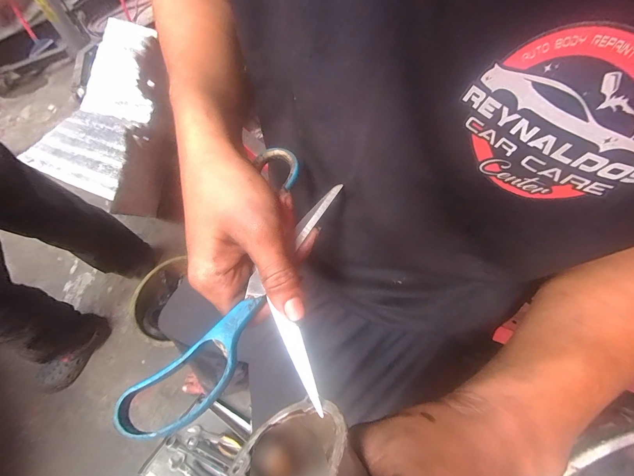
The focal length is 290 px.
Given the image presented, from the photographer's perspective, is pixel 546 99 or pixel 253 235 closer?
pixel 546 99

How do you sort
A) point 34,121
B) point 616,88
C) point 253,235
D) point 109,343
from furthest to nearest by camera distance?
point 34,121, point 109,343, point 253,235, point 616,88

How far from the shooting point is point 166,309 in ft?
1.91

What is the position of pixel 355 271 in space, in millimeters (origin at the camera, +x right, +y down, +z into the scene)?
(37, 32, 287)

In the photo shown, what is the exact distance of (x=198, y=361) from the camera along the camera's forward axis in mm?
727

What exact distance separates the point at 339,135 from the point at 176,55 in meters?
0.14

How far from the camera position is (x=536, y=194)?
152 mm

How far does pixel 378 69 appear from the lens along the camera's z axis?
7.46 inches

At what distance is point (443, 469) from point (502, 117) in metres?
0.17

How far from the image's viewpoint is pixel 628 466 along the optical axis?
0.513 ft

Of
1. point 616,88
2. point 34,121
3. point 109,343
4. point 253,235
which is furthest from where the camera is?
point 34,121

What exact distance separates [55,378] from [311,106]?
1.28 meters

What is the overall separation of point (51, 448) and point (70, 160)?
1315 millimetres

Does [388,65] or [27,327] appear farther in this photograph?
[27,327]

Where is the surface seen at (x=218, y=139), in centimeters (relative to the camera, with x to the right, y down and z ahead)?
(-6.3, -6.3, 18.7)

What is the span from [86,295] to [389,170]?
1.39 metres

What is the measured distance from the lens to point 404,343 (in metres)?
0.32

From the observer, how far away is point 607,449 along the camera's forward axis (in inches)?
6.77

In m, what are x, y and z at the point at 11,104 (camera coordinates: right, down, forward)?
(-1.870, -0.817, 1.797)

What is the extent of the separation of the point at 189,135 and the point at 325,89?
3.79 inches

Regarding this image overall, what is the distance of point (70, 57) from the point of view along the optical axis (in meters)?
2.01

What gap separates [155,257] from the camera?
1240 millimetres
